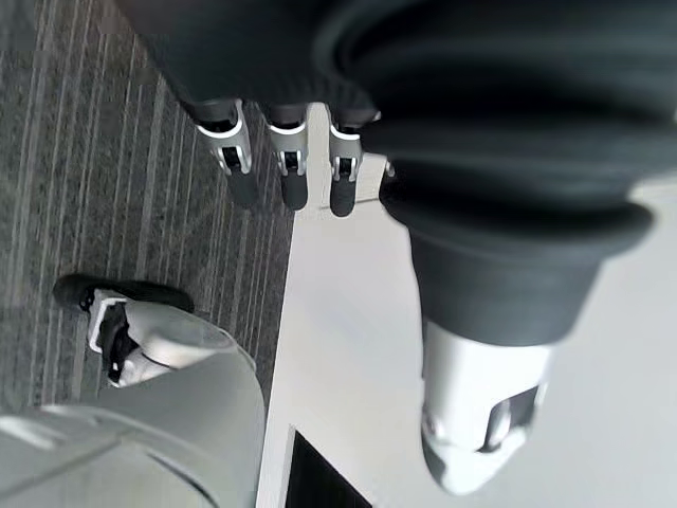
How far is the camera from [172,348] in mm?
268

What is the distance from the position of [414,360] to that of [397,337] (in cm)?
3.9

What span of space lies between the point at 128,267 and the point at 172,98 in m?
0.29

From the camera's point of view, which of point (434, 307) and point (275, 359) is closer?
point (434, 307)

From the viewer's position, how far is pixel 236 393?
7.78 inches

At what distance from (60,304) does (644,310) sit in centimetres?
68.5

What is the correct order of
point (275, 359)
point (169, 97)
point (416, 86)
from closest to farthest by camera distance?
point (416, 86), point (169, 97), point (275, 359)

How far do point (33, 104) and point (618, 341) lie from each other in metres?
0.73

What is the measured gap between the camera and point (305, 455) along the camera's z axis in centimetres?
57.1

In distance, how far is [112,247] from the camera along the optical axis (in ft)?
1.72

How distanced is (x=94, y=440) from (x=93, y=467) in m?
0.01

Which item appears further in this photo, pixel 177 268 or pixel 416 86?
pixel 177 268

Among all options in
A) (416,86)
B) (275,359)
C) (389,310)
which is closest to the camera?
(416,86)

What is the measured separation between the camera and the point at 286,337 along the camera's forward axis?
0.68 meters

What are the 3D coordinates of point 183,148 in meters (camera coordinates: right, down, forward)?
(-0.275, -0.218, 0.569)

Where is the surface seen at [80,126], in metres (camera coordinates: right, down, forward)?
(-0.390, -0.221, 0.489)

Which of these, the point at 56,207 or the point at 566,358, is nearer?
the point at 566,358

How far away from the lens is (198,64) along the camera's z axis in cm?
6.2

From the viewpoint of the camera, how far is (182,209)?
0.58 metres

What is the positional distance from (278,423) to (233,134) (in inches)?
25.65

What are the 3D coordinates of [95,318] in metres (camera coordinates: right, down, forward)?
(-0.303, 0.054, 0.405)

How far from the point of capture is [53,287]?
1.601 feet

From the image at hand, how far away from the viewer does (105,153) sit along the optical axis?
0.51 metres
